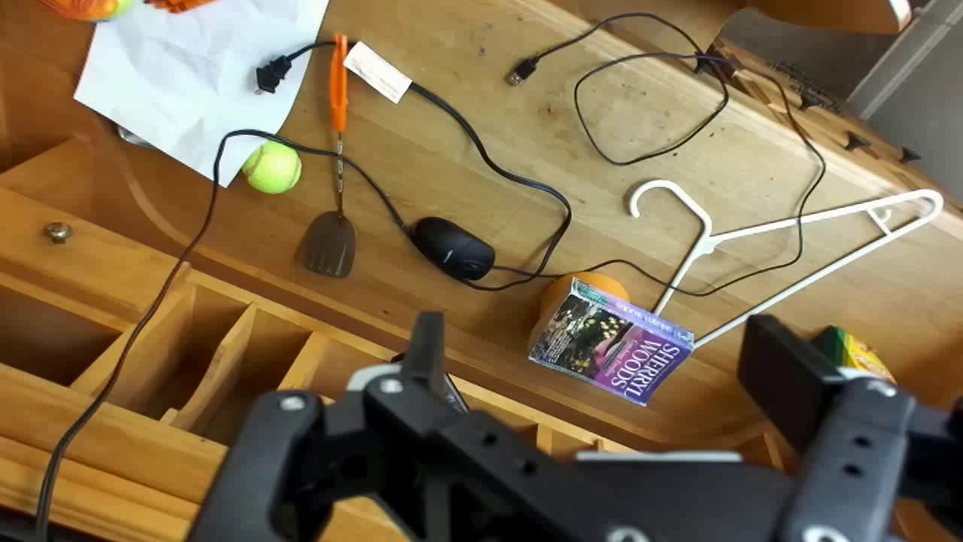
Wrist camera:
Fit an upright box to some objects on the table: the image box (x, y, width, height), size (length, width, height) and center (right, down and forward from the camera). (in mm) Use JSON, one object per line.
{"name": "black computer mouse", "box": [412, 217, 83, 63], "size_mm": [103, 57, 30], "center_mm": [-34, -28, 688]}

